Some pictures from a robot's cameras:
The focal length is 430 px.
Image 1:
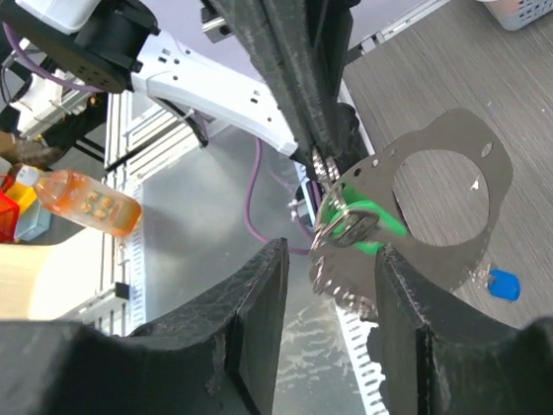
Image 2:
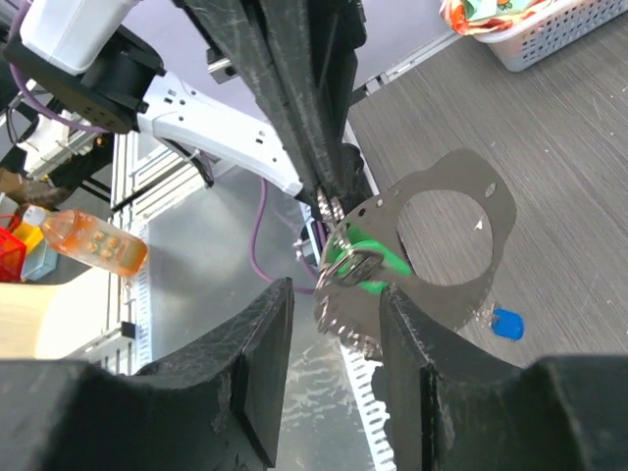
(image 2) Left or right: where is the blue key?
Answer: right
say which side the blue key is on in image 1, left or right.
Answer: right
